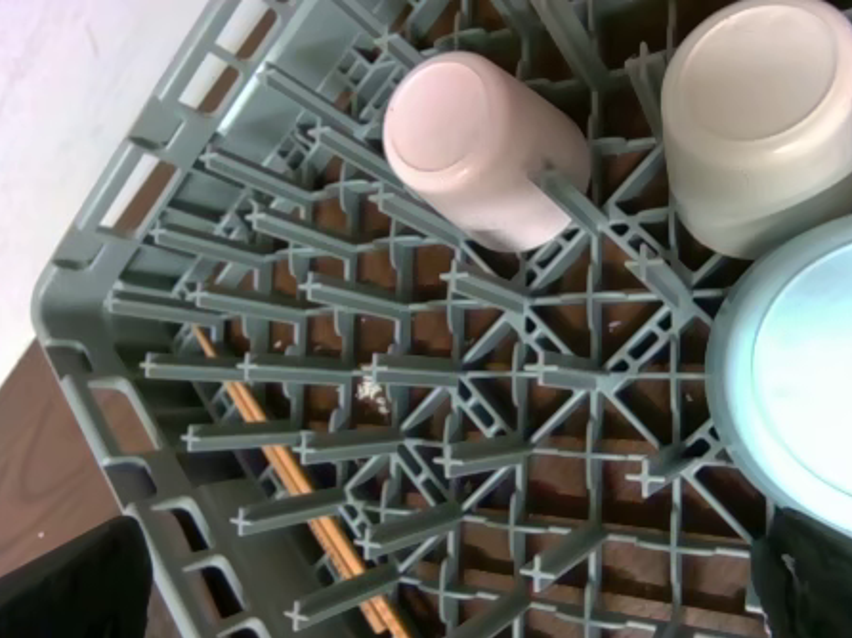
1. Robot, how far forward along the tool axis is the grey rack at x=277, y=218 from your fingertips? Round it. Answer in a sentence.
That'd be 27 cm.
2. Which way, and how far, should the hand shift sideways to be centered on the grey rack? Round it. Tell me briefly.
About 10 cm to the left.
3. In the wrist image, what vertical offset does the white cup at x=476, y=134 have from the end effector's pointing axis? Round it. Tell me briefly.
About 4 cm up.
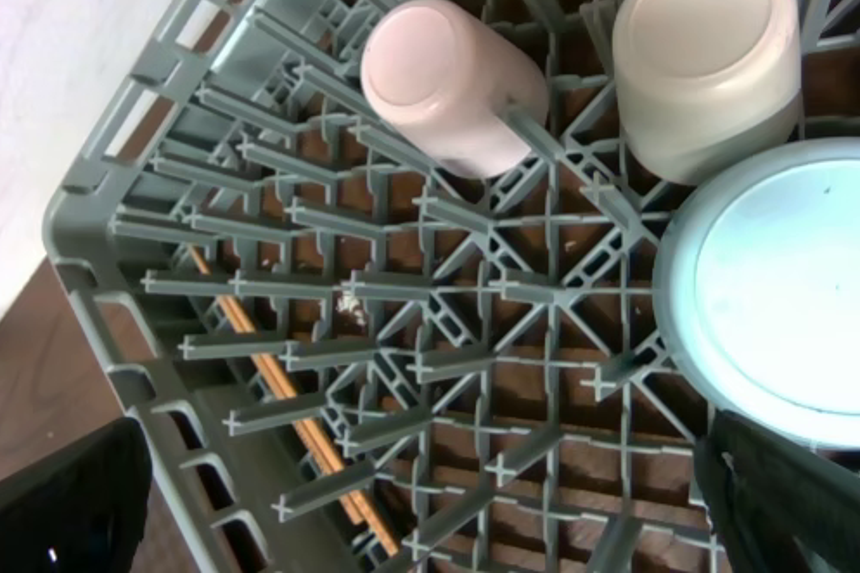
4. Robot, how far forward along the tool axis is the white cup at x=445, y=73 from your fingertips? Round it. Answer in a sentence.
That'd be 18 cm.
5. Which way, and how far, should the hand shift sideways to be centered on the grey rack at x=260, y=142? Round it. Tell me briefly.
About 10 cm to the left.
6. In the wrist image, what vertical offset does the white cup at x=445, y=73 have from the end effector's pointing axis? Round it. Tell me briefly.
About 4 cm up.
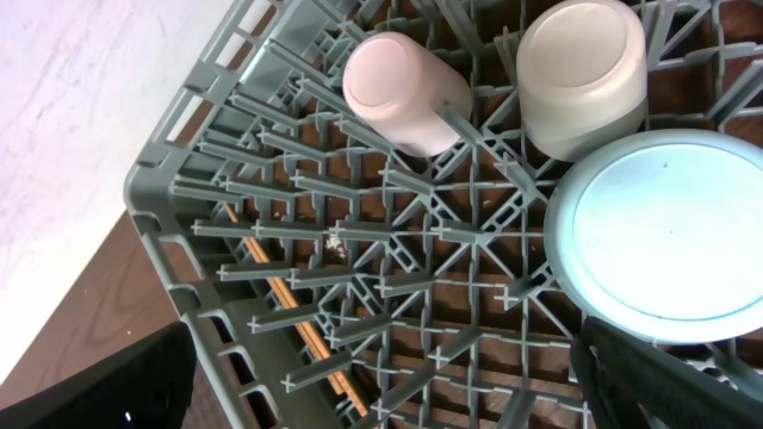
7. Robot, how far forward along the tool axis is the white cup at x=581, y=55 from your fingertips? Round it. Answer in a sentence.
That'd be 13 cm.
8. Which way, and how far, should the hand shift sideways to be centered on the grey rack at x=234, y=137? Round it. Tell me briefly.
About 16 cm to the left.
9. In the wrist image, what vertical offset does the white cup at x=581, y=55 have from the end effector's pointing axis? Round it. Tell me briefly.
About 6 cm up.
